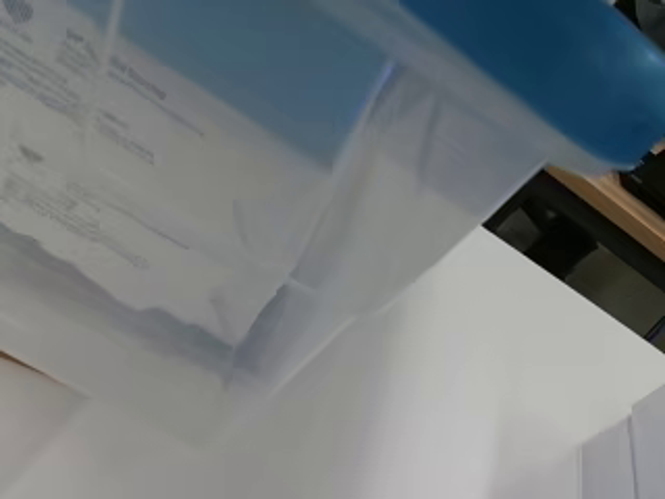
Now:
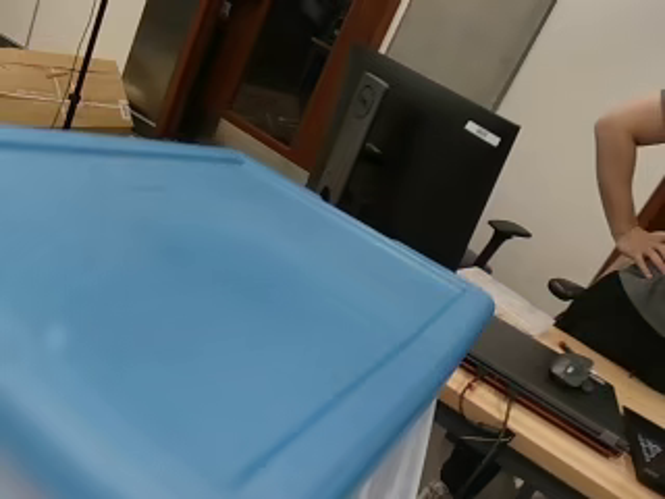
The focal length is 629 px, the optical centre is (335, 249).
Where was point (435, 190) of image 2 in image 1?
out of view
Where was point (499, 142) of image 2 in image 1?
out of view
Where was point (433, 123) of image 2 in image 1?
out of view
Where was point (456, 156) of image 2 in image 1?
out of view
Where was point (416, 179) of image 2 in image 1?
out of view
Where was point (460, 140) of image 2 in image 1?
out of view
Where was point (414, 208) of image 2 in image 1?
out of view
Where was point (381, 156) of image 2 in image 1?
out of view
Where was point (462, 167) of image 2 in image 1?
out of view
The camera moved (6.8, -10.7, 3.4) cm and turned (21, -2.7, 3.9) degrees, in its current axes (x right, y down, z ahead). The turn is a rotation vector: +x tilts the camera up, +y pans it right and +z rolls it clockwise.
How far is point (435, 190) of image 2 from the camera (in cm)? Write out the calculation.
In image 1: out of view, so can't triangulate
Depth by eye ≈ 95.0 cm
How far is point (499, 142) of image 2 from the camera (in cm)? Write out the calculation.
In image 1: out of view, so can't triangulate
Depth by eye ≈ 87.6 cm
